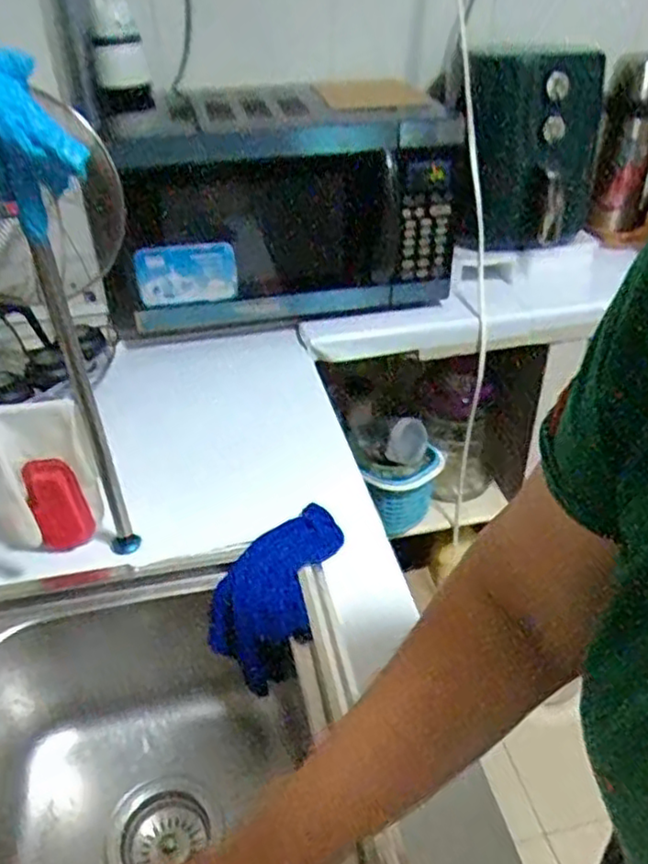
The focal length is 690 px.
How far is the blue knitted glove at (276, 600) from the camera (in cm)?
73.3
